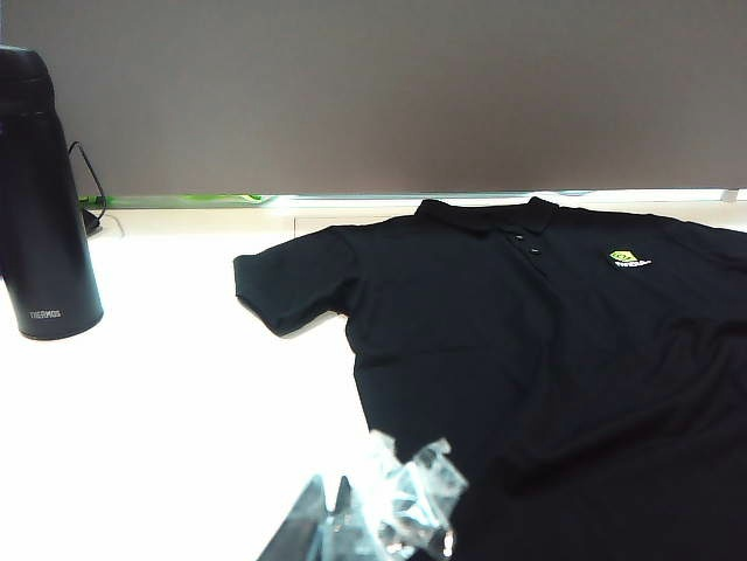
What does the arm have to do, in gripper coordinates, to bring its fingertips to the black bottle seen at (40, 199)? left 25.3 cm, down 6.1 cm, forward 31.5 cm
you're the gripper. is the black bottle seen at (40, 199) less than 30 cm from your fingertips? nope
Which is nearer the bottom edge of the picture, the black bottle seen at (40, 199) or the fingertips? the fingertips
